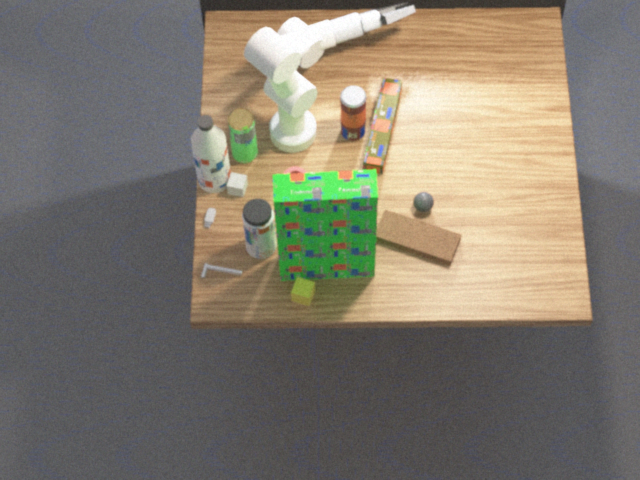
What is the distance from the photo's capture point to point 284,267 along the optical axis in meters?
2.707

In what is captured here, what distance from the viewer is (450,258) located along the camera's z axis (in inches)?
108.40

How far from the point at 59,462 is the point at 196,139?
98.2cm

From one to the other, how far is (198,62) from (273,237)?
1.208m

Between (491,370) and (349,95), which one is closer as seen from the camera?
(349,95)

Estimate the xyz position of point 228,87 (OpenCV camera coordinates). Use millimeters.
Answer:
(-197, -329, 2984)

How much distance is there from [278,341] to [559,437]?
717 mm

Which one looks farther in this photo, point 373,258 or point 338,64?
point 338,64

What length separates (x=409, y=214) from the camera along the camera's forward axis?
282.6 centimetres

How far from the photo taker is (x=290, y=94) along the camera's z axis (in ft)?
8.978

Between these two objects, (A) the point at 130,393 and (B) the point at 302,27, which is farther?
(A) the point at 130,393

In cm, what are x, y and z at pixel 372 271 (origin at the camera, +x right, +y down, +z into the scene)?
(10.4, 6.2, 273.9)

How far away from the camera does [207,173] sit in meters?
2.791

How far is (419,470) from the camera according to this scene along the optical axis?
3.244 m

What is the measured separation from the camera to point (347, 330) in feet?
11.217

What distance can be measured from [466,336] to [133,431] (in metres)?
0.842

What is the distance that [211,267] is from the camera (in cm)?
276.6

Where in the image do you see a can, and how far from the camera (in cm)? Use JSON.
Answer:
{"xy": [353, 113], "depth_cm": 281.7}
